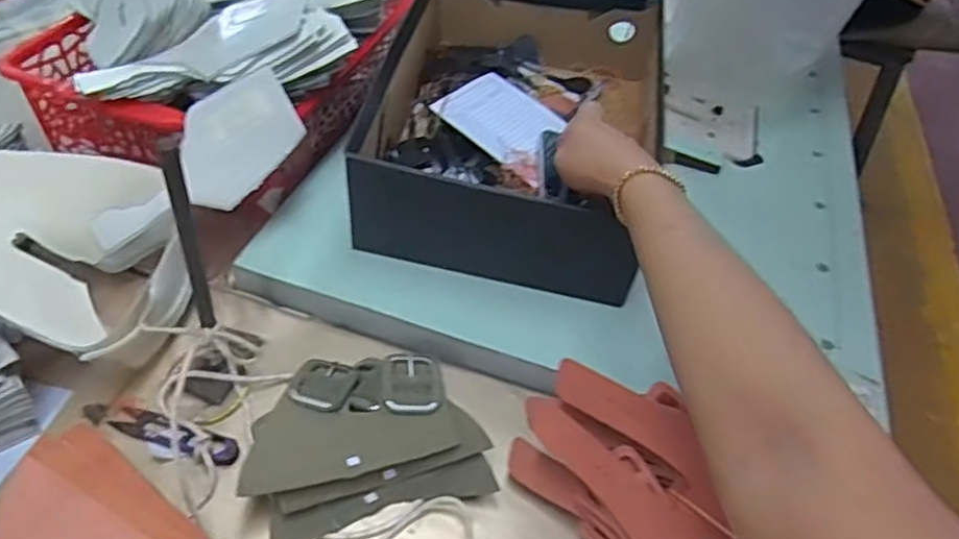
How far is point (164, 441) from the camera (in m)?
0.504
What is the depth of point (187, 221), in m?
0.452
